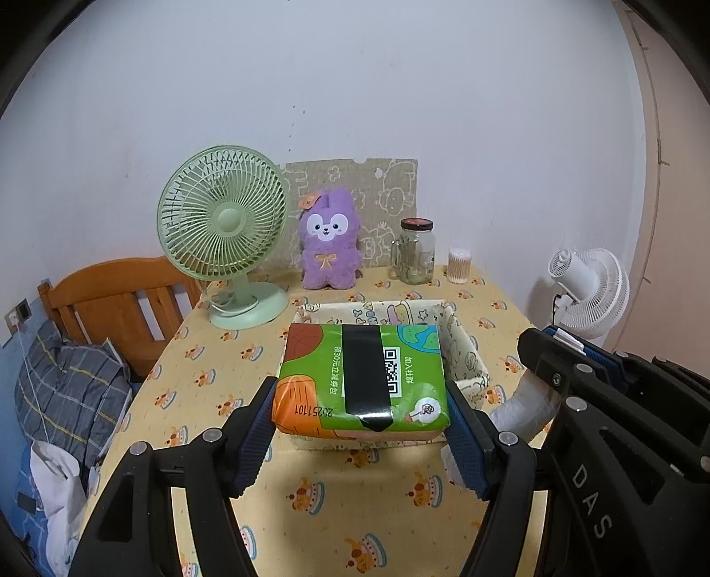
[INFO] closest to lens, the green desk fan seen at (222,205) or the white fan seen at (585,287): green desk fan
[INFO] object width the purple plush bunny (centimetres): 12
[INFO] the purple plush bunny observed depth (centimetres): 57
